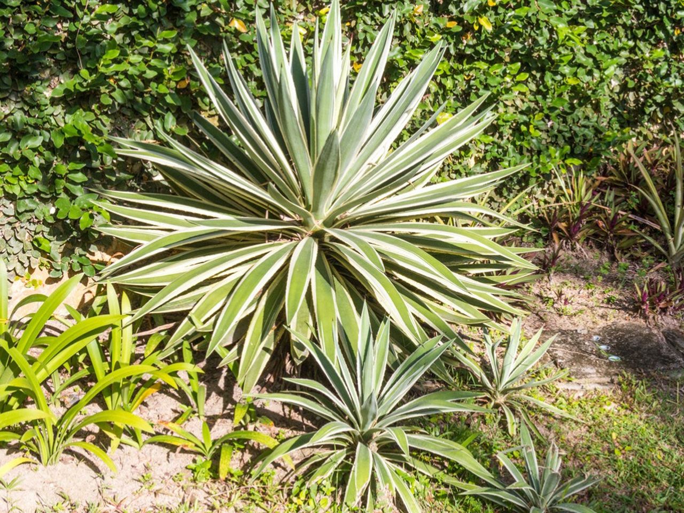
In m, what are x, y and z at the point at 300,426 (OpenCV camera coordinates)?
(-0.20, 0.80, 3.11)

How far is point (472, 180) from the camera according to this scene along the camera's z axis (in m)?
3.61

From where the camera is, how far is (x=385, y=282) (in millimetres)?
2967

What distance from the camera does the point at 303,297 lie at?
2936 mm

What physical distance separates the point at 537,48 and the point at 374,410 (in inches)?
122

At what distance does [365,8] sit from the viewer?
4.08 metres

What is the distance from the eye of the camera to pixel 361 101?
3246mm

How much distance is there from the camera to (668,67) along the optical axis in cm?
507

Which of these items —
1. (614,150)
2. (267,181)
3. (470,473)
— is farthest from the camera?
(614,150)

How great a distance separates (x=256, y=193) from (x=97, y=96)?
1.12 m

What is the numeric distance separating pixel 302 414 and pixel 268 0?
2317mm

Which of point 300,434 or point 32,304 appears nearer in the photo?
point 300,434

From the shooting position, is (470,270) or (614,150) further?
(614,150)

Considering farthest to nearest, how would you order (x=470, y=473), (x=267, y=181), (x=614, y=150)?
(x=614, y=150) > (x=267, y=181) > (x=470, y=473)

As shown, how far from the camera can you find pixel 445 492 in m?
2.79

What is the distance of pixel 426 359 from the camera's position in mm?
2828

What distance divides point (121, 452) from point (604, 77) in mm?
4139

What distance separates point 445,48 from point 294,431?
7.48 feet

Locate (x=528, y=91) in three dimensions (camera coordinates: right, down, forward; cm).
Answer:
(134, -118, 473)

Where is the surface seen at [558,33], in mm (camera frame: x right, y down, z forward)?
(1510, -1554, 4594)

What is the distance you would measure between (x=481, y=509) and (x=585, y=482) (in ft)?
1.43

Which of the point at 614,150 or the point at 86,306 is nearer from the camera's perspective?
the point at 86,306

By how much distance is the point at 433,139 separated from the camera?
3.56 metres
